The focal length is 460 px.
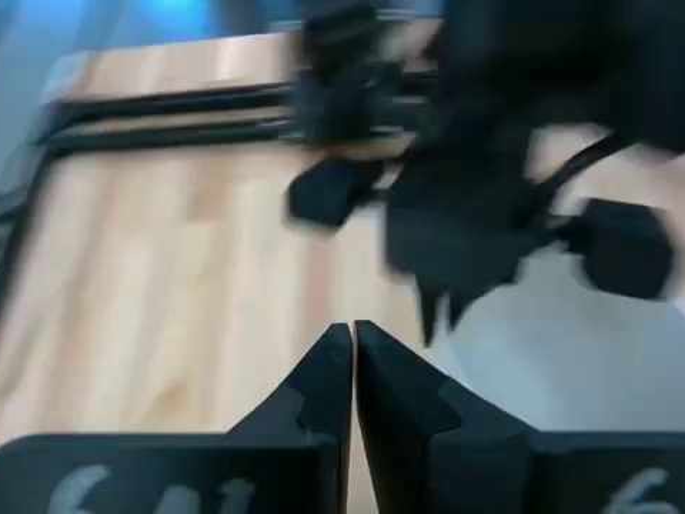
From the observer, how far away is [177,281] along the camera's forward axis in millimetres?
465

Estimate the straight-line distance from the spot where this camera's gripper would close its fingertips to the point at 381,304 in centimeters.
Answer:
33.2

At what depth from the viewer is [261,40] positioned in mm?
621

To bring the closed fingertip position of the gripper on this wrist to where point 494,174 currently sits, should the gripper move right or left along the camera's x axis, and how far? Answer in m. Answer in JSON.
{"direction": "right", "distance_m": 0.054}

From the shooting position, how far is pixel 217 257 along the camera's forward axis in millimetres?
475

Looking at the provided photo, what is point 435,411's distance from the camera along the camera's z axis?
0.212ft

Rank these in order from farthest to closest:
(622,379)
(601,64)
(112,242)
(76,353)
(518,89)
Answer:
(112,242)
(76,353)
(622,379)
(518,89)
(601,64)

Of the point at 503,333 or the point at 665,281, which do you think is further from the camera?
the point at 503,333

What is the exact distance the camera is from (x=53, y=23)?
6.655 feet

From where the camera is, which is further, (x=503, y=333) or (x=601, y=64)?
(x=503, y=333)

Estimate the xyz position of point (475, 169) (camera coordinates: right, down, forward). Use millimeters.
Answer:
(50, -33, 179)

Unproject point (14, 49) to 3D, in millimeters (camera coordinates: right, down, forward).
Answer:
(-1487, -944, 1974)

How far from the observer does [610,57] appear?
5.84 inches

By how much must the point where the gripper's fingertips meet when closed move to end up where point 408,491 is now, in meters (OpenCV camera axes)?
(0.008, 0.013, -0.044)

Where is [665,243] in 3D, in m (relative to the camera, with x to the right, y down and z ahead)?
(0.133, -0.006, 0.200)

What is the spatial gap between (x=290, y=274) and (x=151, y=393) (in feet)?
0.563

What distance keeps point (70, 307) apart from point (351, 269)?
296 mm

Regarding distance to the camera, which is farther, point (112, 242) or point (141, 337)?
point (112, 242)

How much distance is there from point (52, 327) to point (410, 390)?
493mm

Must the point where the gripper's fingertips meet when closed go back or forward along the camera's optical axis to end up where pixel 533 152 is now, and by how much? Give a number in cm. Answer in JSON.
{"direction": "forward", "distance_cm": 7.6}

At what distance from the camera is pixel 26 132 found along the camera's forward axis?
173.3 cm

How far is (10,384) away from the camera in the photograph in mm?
427

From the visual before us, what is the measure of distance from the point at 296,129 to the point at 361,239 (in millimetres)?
156

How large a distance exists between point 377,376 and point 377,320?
355mm

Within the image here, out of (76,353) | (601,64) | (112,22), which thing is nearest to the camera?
(601,64)

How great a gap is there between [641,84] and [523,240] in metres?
0.057

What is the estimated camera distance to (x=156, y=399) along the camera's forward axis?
412 mm
